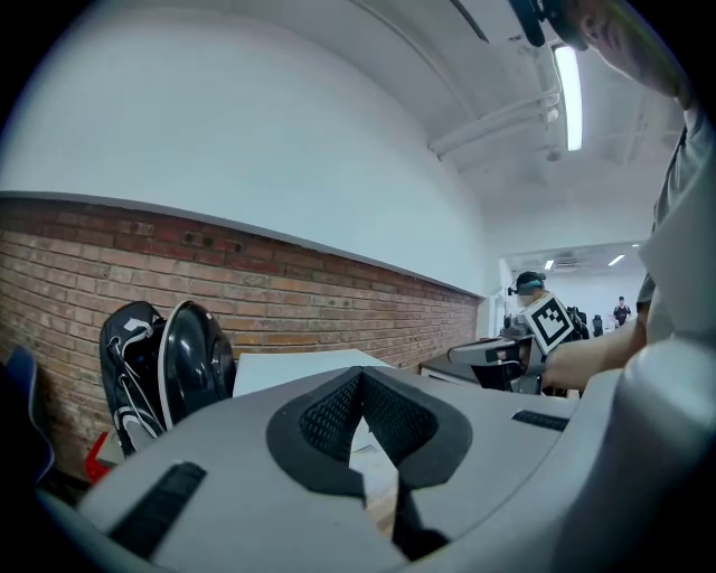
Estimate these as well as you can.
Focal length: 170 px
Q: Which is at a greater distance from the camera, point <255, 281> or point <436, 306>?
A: Point <436, 306>
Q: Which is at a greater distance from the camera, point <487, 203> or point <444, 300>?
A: Point <487, 203>
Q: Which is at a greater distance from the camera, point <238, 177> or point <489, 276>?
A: Point <489, 276>
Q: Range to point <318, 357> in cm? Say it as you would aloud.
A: Fifty-three centimetres
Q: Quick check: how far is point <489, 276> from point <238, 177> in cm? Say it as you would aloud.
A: Two hundred ninety-eight centimetres
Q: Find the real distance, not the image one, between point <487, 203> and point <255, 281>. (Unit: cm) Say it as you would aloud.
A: Three hundred thirty-four centimetres
